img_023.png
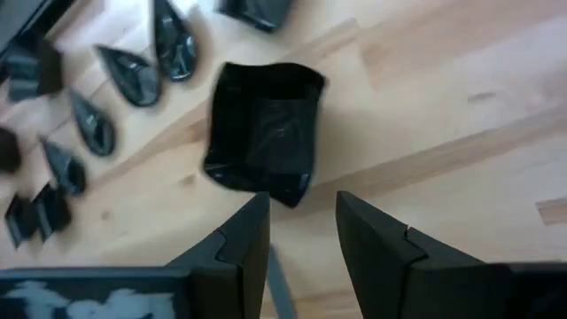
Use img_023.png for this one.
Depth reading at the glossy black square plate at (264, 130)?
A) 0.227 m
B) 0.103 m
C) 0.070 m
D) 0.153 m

A

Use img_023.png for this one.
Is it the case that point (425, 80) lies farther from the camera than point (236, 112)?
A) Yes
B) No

B

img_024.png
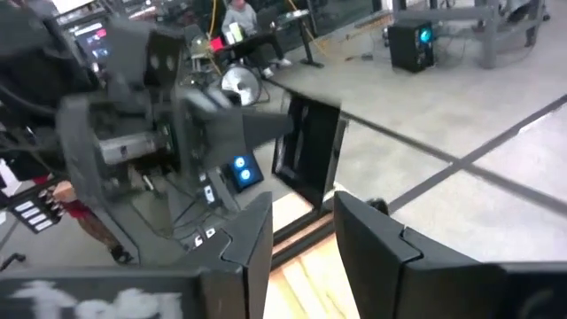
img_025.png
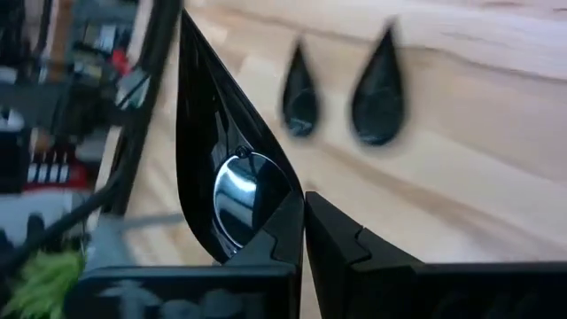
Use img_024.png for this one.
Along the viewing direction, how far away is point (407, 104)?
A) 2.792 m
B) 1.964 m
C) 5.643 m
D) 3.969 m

A

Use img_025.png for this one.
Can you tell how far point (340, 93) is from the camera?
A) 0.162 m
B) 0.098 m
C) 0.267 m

C

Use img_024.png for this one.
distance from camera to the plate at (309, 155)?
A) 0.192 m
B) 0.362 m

A

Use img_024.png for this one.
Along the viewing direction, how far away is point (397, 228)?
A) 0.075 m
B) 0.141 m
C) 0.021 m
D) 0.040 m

A

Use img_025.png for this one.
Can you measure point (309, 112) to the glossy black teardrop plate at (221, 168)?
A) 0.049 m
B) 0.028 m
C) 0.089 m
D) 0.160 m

D

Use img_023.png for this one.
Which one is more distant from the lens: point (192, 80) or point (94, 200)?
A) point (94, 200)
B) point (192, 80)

A

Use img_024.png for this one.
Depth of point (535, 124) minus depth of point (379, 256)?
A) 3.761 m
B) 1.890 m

B

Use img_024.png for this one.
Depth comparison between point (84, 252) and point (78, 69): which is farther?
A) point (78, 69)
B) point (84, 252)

B

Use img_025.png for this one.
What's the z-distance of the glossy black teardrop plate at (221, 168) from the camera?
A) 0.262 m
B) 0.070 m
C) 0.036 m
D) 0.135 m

D

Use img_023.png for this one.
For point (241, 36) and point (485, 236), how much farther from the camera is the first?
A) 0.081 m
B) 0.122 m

A

